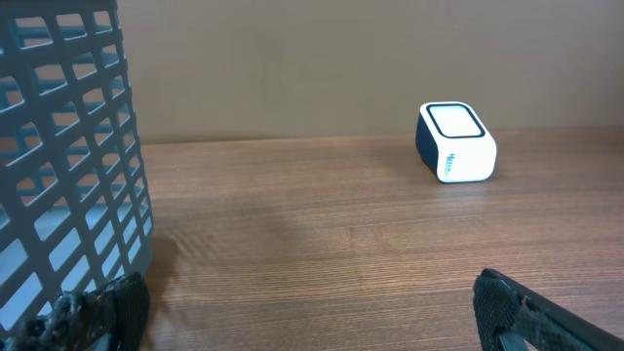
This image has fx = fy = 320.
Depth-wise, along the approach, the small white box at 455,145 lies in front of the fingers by 13.9 in.
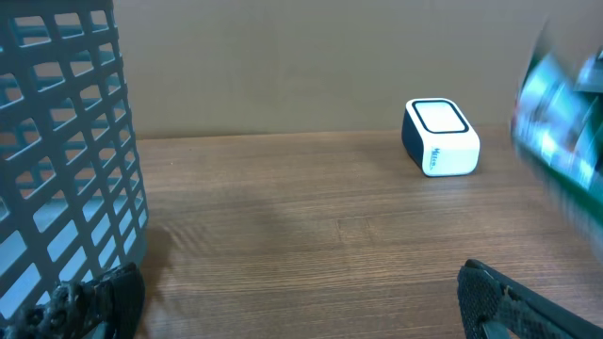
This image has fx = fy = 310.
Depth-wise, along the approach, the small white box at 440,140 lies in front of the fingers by 13.9 in.
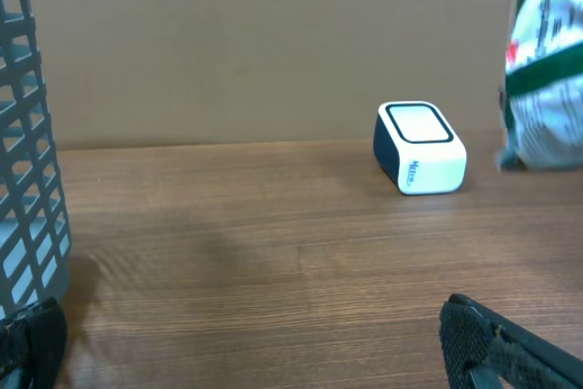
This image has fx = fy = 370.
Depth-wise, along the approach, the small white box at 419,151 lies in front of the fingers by 13.9 in.
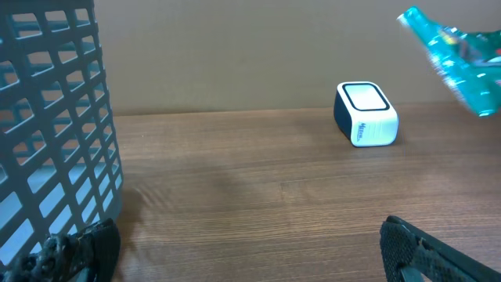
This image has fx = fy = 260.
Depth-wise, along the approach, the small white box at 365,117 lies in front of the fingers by 13.9 in.
